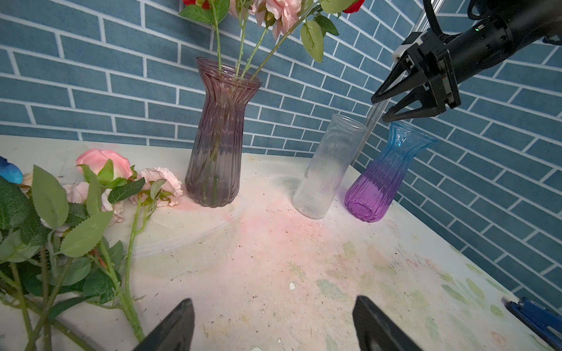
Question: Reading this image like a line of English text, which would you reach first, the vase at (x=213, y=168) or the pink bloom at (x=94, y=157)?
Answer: The pink bloom.

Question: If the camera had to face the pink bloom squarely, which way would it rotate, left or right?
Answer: Left.

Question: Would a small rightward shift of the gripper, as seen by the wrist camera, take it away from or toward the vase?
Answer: Away from.

